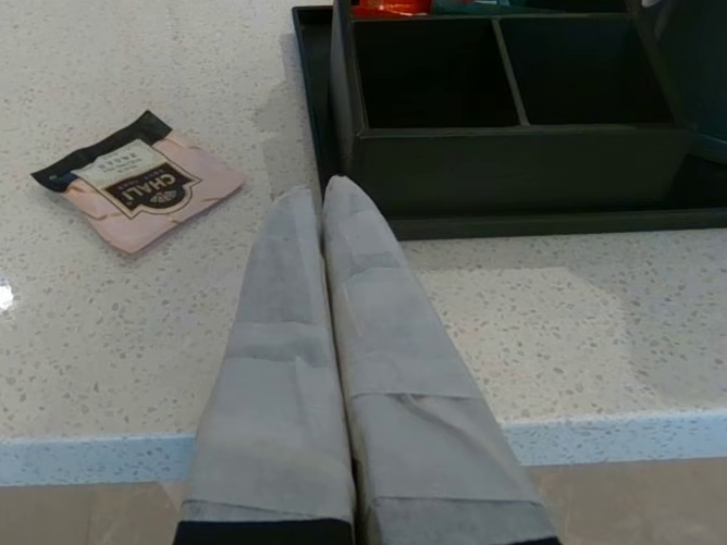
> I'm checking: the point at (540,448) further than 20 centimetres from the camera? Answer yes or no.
yes
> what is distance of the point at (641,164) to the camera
34.1 centimetres
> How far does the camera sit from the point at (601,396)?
32.0 centimetres
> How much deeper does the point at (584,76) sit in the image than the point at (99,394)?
8.5 centimetres
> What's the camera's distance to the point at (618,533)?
116.1 centimetres
